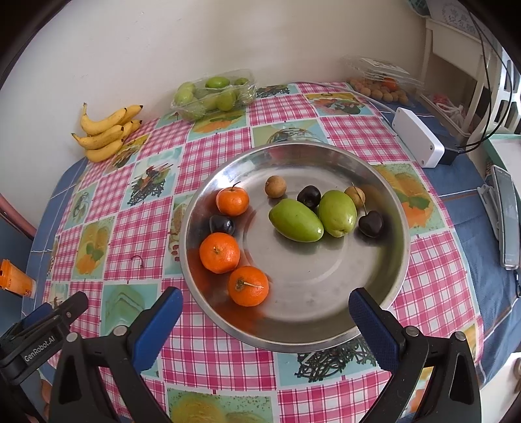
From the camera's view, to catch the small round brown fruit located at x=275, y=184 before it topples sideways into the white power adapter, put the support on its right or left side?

Right

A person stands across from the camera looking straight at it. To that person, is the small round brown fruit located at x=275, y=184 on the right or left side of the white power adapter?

Right

